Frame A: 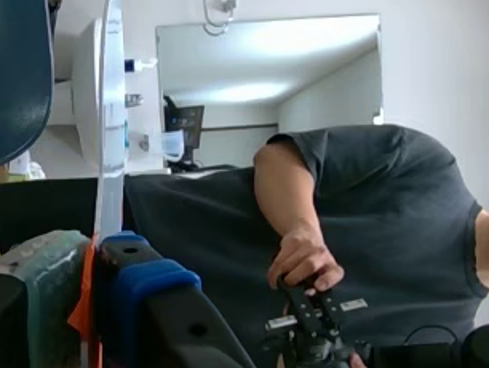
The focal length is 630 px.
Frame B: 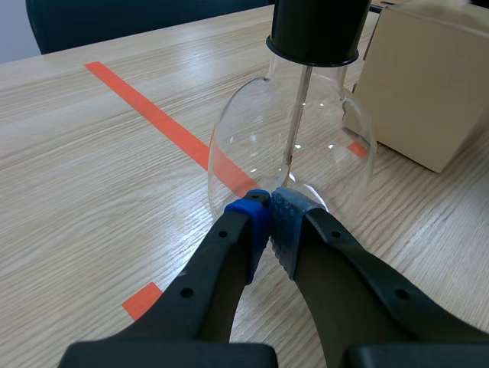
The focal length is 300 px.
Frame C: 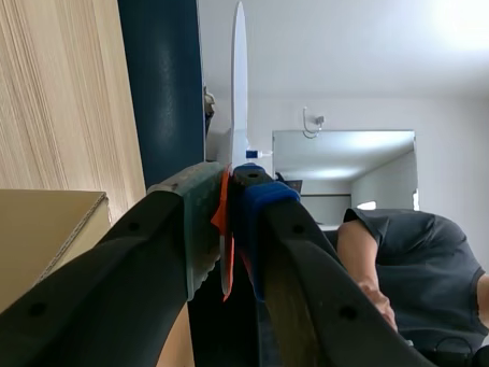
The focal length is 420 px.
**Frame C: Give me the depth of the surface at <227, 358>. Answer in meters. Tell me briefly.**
I'd estimate 1.09 m.

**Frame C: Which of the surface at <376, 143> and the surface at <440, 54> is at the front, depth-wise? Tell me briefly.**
That would be the surface at <440, 54>.

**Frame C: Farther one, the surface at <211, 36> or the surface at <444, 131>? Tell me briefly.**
The surface at <444, 131> is further.

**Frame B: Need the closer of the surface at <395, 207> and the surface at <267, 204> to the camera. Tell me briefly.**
Closer: the surface at <267, 204>

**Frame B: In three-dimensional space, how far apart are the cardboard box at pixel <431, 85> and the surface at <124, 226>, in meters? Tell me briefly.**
About 0.24 m apart.

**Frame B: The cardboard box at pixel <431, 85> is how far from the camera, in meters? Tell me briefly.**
Its depth is about 0.22 m.

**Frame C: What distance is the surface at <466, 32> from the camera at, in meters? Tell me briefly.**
I'd say 1.89 m.

